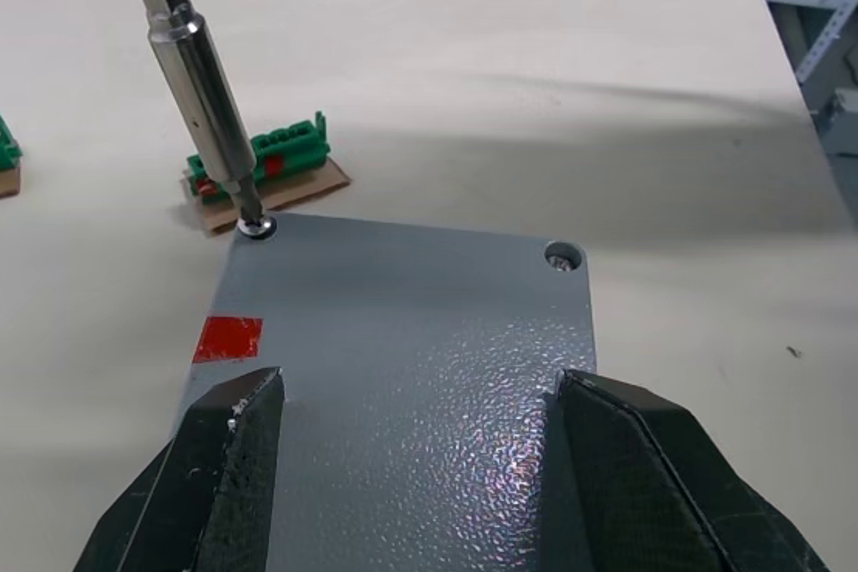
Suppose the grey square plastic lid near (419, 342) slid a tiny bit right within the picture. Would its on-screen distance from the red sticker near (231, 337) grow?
yes
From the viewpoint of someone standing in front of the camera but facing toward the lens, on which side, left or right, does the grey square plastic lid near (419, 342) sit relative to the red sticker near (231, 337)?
left
